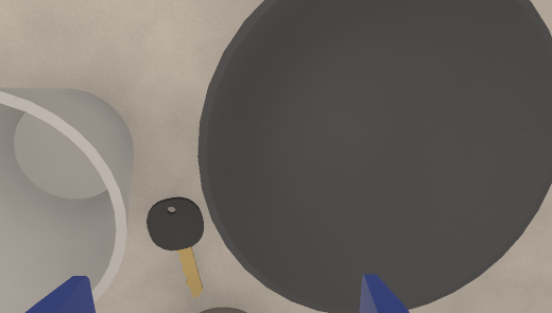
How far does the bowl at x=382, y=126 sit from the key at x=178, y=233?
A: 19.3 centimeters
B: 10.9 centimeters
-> B: 10.9 centimeters
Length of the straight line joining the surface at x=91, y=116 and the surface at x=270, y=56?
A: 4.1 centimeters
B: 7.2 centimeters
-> B: 7.2 centimeters
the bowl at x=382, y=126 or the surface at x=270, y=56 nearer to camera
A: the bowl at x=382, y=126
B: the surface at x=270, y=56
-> B: the surface at x=270, y=56
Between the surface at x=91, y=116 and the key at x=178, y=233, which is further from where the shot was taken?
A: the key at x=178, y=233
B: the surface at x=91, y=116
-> A: the key at x=178, y=233
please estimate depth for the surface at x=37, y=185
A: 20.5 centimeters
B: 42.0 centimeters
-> A: 20.5 centimeters
